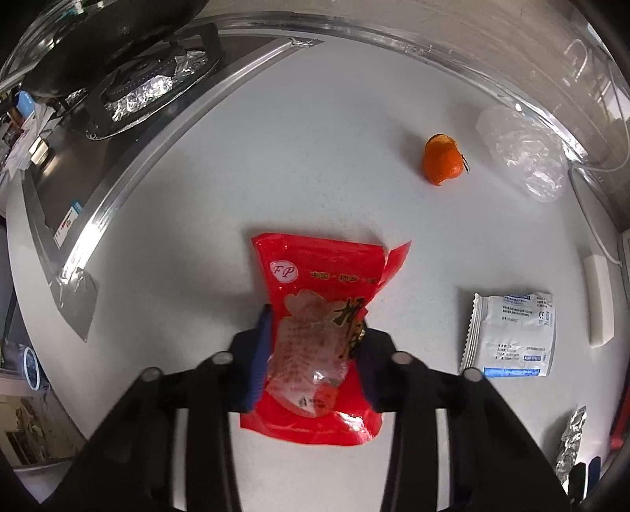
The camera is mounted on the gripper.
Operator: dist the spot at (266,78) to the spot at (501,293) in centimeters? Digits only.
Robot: 29.7
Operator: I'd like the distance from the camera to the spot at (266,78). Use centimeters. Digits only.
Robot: 21.0
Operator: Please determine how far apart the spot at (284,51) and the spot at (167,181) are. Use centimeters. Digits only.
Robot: 24.3
